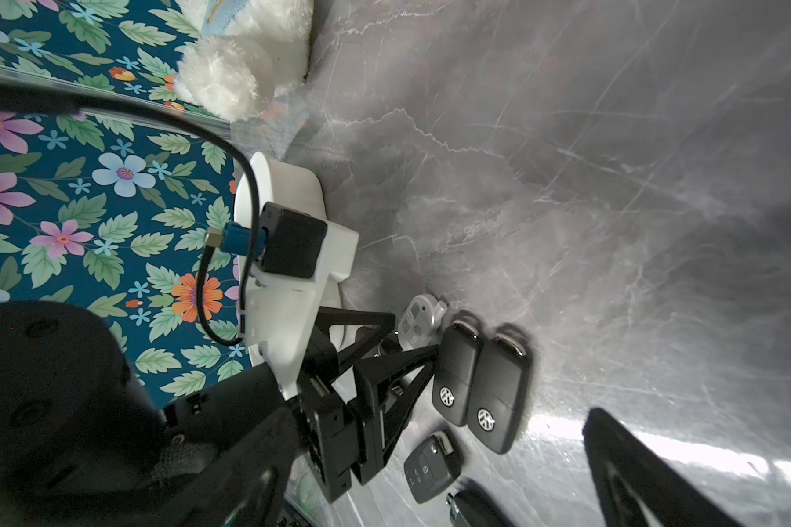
how far left or right do the fingers have to go to be in line with the black car key at [501, 376]
I need it in cm. Number only. Count right as positive. +4.4
What's the left-right separation from the fingertips to the black flip key at [433, 463]? I need it in cm. Number only. Use signs: + is right. +0.4
How much approach distance remains between the fingertips and the white plush bear at [246, 63]? I need it in cm. Number only. 25.6
